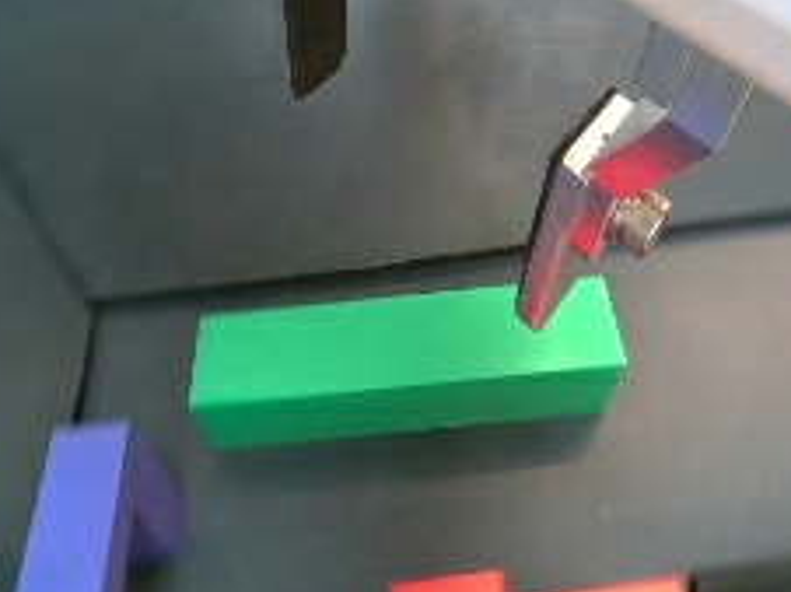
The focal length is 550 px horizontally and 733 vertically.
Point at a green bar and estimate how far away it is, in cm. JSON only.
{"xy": [439, 359], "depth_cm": 25.3}
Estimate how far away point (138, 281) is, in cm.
31.3
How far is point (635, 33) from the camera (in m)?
0.300
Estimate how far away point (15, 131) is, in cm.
30.1
